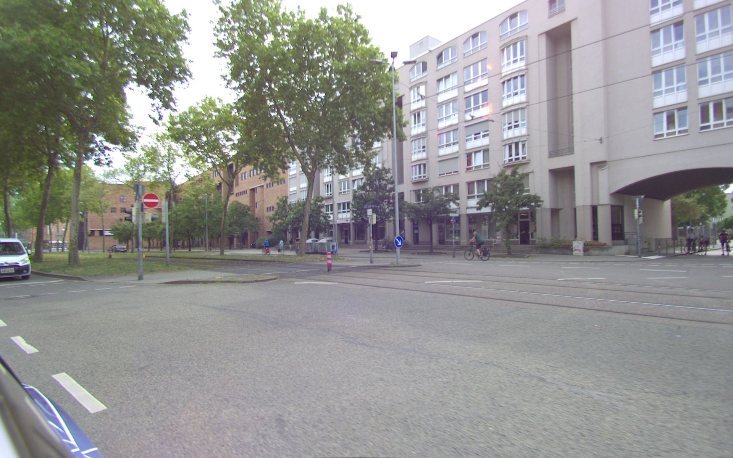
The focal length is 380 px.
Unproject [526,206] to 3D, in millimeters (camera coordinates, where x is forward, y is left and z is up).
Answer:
(28067, -12209, 1546)

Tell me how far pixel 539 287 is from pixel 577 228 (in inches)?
838

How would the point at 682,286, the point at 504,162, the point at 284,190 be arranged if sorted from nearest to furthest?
the point at 682,286, the point at 504,162, the point at 284,190

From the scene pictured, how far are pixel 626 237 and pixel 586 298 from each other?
25.0 metres

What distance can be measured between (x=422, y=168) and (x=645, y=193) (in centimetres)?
1933

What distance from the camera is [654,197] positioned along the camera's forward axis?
107 ft

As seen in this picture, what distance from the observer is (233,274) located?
17784 millimetres

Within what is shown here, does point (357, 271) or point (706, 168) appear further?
point (706, 168)

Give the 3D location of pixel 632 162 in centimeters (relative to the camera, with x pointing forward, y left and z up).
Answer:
(2601, -1858, 431)

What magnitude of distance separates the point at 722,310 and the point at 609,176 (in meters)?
23.4

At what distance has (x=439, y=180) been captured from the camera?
127 feet

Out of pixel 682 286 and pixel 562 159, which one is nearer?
pixel 682 286

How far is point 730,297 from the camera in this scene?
8392 mm

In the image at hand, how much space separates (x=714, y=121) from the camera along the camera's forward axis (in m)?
22.8

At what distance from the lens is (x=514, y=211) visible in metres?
26.6

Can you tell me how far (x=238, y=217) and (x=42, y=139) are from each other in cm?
3919

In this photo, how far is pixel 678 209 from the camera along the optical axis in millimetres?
37654

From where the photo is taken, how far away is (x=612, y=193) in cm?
2697

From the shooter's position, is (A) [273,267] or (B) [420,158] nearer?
(A) [273,267]

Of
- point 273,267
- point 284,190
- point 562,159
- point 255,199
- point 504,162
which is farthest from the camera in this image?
point 255,199

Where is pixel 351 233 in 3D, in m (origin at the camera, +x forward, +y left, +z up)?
(50.86, 1.20, -0.79)

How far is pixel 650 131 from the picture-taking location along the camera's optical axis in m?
25.3

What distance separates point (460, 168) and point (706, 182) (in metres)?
19.1
